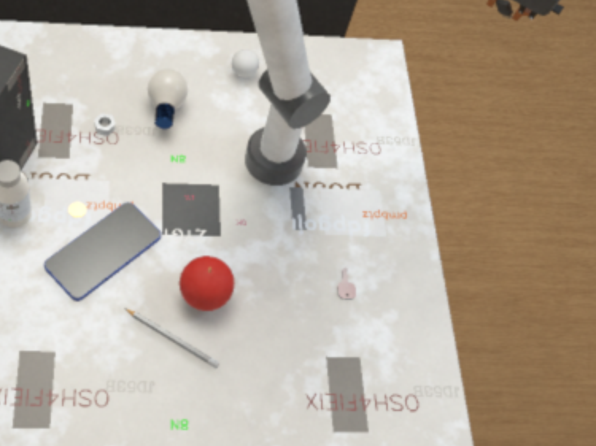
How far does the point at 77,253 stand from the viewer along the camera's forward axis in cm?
103.9

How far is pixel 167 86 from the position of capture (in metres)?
1.138

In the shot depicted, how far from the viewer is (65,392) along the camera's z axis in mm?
959

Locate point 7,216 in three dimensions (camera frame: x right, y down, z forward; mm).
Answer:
(-357, -8, 1025)

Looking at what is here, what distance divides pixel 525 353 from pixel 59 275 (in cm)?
117.3

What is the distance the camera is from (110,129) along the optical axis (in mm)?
1135

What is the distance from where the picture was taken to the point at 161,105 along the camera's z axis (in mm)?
1136

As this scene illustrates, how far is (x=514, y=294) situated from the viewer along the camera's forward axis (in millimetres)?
1954

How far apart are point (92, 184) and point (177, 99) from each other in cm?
16.3

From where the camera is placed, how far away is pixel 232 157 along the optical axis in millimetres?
1163

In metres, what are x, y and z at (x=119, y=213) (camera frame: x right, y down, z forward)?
(-0.226, -0.012, 1.078)

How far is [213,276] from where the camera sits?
1.001 meters

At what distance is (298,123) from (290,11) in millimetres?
209

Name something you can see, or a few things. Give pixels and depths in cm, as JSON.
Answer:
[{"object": "bulb", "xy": [167, 96], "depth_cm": 113.8}, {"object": "phone", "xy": [102, 251], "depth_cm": 104.7}, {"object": "pencil", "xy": [174, 338], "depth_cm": 100.9}]
